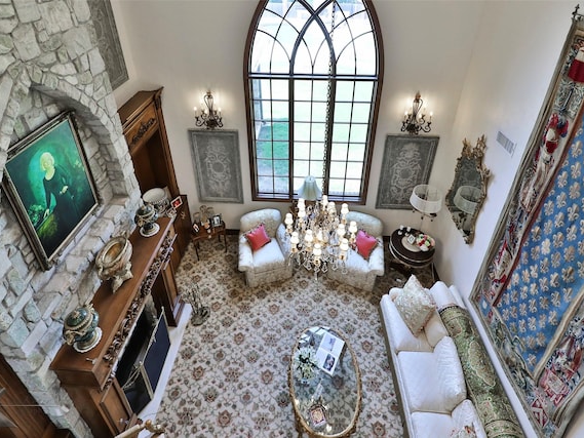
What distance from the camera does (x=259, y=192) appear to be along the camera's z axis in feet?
22.2

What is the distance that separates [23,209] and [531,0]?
5037mm

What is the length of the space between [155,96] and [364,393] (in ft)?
16.0

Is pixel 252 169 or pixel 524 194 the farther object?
pixel 252 169

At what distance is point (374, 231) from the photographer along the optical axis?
6.49 m

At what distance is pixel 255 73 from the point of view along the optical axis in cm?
558

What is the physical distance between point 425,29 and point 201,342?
5169 millimetres

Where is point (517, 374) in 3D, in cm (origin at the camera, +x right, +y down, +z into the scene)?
(223, 154, 382)

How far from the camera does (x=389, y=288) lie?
6.16m

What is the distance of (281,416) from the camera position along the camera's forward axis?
4531mm

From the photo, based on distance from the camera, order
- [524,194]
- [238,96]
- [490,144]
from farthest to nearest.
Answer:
[238,96], [490,144], [524,194]

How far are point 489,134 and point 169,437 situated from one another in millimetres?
5155

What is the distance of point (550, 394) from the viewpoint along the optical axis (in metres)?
3.32

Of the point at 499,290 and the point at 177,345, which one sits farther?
the point at 177,345

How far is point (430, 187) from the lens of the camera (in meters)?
6.16

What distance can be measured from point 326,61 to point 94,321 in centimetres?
443

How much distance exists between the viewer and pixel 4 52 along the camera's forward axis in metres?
2.64

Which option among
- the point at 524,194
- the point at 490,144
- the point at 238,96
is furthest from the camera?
the point at 238,96

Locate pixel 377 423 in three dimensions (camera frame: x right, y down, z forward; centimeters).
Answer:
(99, 237, 447)

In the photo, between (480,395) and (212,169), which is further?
(212,169)

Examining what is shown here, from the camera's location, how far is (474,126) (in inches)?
199

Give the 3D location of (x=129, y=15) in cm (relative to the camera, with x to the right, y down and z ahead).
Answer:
(-215, -270, 509)

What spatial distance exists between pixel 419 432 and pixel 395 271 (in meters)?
2.87
